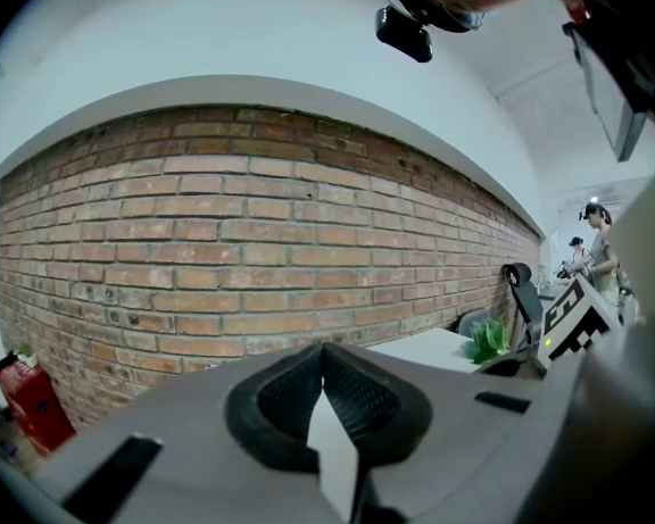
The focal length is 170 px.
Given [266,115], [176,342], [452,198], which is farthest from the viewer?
[452,198]

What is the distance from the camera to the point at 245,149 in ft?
1.224

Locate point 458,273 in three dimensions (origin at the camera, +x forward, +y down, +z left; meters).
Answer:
(0.652, 0.050, -0.573)

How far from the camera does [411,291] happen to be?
0.550 meters

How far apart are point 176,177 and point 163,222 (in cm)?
11.8

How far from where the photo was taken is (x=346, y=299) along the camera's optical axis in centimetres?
46.8

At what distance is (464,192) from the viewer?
2.242ft

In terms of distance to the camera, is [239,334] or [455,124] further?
[455,124]

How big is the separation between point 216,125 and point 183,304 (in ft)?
1.570

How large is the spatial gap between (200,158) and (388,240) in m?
0.576

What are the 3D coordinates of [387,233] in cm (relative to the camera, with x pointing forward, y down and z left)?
(51.4, -8.8, -18.5)

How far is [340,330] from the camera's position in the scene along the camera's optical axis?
1.518 feet

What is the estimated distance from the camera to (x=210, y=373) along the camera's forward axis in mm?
62

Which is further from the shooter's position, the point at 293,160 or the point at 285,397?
the point at 293,160

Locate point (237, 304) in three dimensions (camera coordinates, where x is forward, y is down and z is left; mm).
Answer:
(374, 101, 215)

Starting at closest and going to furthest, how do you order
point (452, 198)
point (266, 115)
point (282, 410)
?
point (282, 410) < point (266, 115) < point (452, 198)

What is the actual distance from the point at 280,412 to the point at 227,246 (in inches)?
15.19

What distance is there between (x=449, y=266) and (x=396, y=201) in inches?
14.31

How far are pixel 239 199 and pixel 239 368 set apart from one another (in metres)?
0.405

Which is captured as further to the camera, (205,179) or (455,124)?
(455,124)

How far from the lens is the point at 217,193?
357mm

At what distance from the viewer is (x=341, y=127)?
46.1 cm

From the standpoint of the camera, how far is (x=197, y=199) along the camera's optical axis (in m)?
0.339
